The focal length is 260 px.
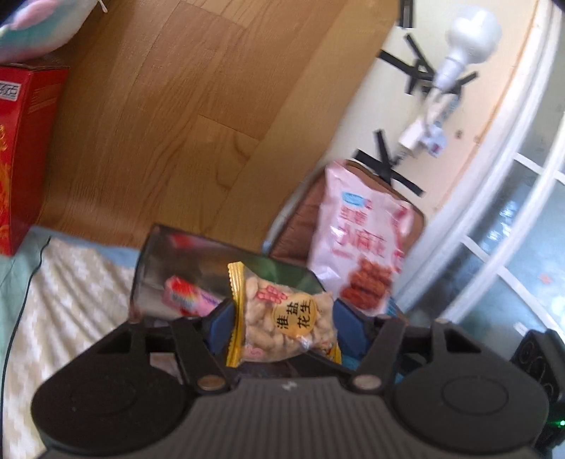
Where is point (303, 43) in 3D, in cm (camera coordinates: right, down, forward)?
(1.7, -23.9, 25.0)

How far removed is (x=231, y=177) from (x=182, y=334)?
282 mm

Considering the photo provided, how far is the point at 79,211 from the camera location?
10.45 inches

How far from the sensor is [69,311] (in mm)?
170

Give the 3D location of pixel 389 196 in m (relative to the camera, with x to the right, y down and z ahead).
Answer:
(0.179, -0.084, 0.446)

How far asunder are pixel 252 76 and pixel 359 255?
0.28 metres

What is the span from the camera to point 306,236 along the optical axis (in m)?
0.42

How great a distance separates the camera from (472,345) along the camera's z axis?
0.07m

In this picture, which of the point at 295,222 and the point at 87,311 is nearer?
the point at 87,311

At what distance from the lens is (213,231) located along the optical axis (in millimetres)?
391

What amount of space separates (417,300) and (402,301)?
4.2 cm

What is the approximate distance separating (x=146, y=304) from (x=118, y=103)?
0.748ft

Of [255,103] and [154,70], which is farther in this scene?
[255,103]

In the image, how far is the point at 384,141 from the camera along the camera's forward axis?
0.40 metres

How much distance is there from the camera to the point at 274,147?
0.32 m

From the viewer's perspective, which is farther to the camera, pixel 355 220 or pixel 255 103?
pixel 355 220

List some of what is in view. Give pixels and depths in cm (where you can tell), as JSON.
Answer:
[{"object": "red carton", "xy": [25, 155]}, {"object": "small peanut packet", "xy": [283, 317], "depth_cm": 14.3}, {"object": "clear-walled box", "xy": [170, 268]}, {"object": "pink wrapped snack", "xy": [184, 296]}]

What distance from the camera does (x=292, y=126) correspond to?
31.0 centimetres
